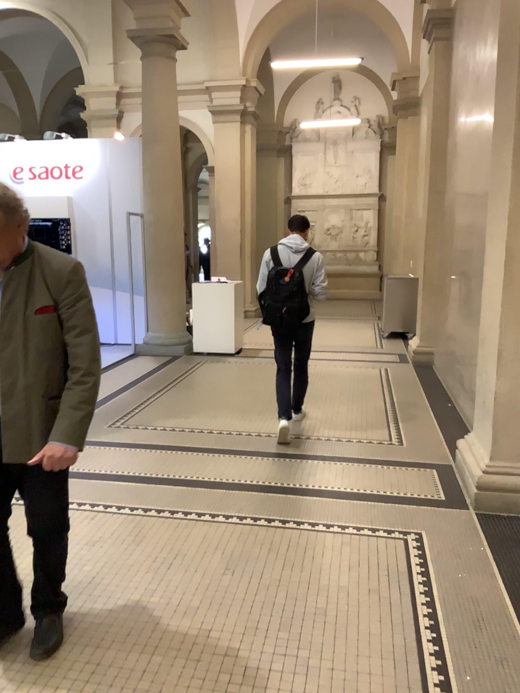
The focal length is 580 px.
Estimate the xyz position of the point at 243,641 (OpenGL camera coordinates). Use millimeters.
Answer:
(-67, -1144, -2227)

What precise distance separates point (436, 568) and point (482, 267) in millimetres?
1866

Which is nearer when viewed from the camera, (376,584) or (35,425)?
(35,425)

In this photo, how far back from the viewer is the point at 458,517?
325 cm

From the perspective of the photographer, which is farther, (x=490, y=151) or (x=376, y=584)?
(x=490, y=151)

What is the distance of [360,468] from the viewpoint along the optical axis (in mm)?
3959

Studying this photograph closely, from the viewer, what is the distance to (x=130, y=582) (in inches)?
103

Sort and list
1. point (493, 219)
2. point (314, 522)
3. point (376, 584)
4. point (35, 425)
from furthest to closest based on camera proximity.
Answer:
1. point (493, 219)
2. point (314, 522)
3. point (376, 584)
4. point (35, 425)

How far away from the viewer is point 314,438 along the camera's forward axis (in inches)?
179

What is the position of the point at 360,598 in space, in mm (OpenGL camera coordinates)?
(429, -1100, -2506)

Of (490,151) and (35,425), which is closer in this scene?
(35,425)

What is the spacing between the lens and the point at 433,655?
2160mm

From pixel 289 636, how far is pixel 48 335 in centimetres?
146

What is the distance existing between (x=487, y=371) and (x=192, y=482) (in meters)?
1.97

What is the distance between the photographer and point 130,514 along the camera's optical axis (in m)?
3.28

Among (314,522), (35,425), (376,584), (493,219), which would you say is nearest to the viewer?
(35,425)

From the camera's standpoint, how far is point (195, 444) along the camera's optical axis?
14.5 ft

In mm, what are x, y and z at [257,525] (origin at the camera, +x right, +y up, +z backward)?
(-21, -989, -3164)

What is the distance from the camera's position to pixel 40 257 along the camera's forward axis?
200 cm

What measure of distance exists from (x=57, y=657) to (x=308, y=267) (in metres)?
3.14

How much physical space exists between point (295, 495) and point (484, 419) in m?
1.25

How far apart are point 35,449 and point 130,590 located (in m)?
0.96

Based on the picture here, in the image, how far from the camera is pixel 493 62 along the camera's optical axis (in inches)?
136
